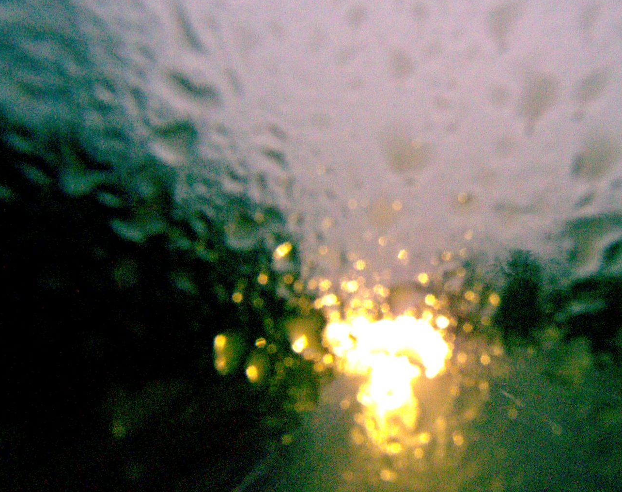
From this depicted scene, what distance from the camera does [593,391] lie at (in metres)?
8.40

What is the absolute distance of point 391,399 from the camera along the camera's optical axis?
8896 mm

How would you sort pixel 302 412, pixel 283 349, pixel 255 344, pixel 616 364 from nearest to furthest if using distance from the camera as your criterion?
pixel 302 412
pixel 616 364
pixel 255 344
pixel 283 349

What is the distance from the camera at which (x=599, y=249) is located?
144 ft

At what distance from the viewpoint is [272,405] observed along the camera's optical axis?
30.6 feet

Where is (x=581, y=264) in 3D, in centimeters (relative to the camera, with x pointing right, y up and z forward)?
(2885, -160, 4352)

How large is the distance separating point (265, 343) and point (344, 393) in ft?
43.2

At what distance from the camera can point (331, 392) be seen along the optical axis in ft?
35.4

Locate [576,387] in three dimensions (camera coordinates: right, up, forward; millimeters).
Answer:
(6140, -3198, 9007)

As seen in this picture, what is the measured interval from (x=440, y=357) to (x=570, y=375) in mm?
8464

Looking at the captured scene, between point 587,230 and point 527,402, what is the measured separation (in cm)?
4443

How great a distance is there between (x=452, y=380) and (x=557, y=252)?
1650 inches

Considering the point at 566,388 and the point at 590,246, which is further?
the point at 590,246

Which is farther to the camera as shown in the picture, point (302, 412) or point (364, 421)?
point (302, 412)

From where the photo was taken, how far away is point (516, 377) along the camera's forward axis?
37.1 feet

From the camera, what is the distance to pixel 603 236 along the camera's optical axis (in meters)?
42.8

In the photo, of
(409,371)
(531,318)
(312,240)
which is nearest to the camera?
(409,371)

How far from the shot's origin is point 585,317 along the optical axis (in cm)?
2593

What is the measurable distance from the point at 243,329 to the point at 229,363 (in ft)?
7.61

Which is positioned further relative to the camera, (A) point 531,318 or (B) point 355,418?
(A) point 531,318

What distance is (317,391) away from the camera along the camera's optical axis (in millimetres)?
11412

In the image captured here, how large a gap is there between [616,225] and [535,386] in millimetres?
34052

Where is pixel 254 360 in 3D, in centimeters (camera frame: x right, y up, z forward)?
(-273, -546, 2143)
